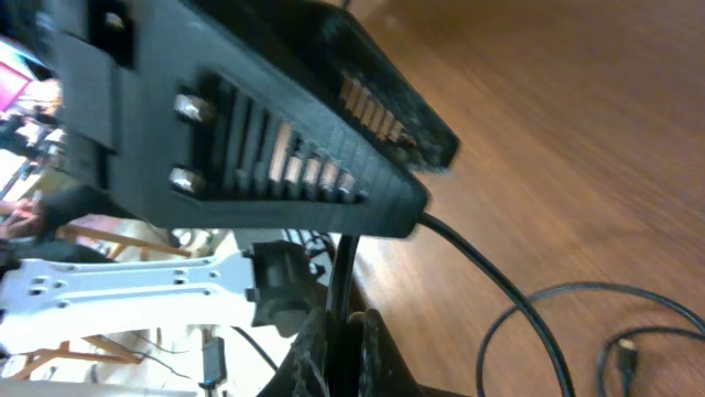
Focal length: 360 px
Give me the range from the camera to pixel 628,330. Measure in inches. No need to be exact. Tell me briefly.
The distance between the lens and pixel 628,330 is 13 in.
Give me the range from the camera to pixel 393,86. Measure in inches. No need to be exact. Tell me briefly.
The distance between the lens and pixel 393,86 is 5 in.
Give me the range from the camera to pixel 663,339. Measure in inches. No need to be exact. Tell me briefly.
The distance between the lens and pixel 663,339 is 12 in.
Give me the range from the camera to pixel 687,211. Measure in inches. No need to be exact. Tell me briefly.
The distance between the lens and pixel 687,211 is 13 in.
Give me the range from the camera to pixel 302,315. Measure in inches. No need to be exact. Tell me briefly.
The distance between the lens and pixel 302,315 is 14 in.
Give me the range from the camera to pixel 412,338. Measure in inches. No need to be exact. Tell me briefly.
The distance between the lens and pixel 412,338 is 17 in.
